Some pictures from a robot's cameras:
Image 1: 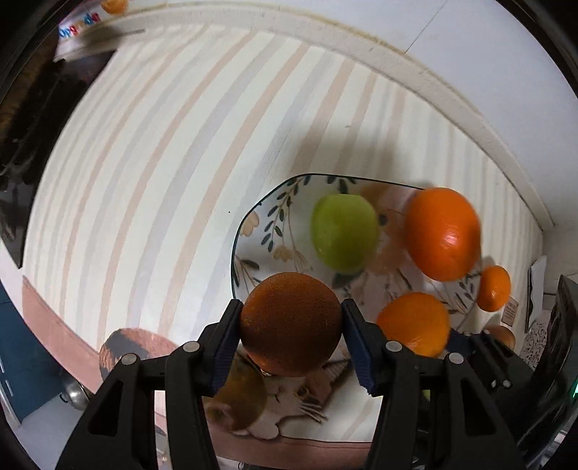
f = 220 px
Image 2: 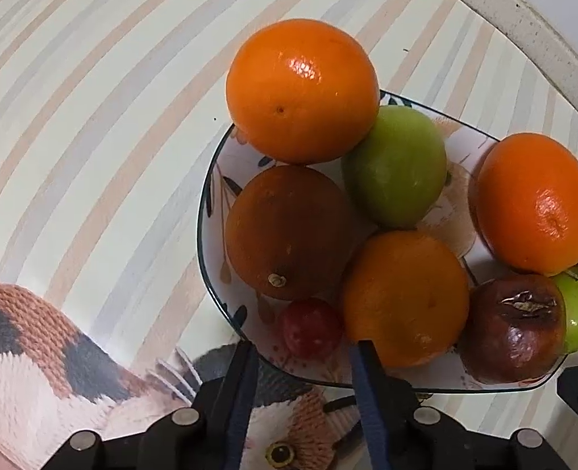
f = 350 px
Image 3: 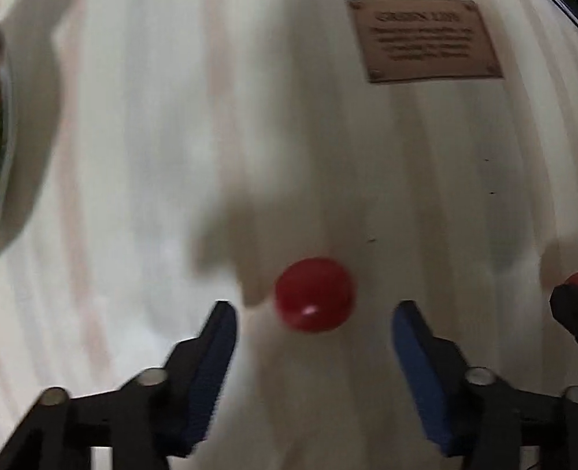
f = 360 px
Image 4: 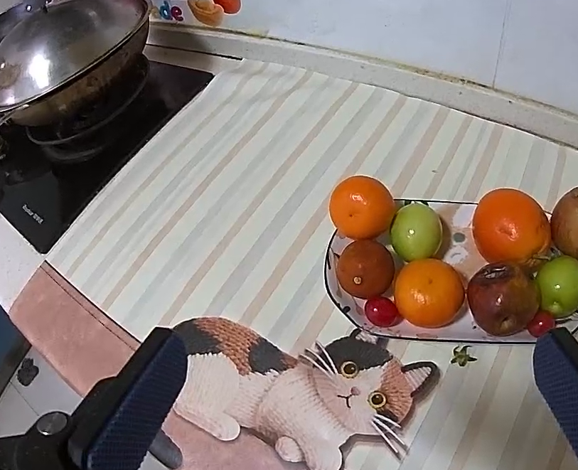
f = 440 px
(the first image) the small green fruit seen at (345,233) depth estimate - 0.142 metres
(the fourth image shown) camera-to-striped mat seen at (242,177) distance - 0.546 metres
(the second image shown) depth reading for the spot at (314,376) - 0.147 metres
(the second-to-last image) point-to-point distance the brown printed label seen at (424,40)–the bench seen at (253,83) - 0.084 metres
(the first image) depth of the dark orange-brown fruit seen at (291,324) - 0.091 metres
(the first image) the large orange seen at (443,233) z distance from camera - 0.137 metres
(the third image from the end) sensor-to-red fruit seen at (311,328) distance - 0.141 metres
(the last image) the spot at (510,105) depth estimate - 0.497 metres
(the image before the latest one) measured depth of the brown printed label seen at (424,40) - 0.141 metres
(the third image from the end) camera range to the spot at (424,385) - 0.158 metres
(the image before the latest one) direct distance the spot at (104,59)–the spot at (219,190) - 0.093 metres
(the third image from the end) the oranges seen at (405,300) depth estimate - 0.130 metres
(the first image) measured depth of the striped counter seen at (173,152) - 0.183 metres
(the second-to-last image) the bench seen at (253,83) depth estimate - 0.143 metres
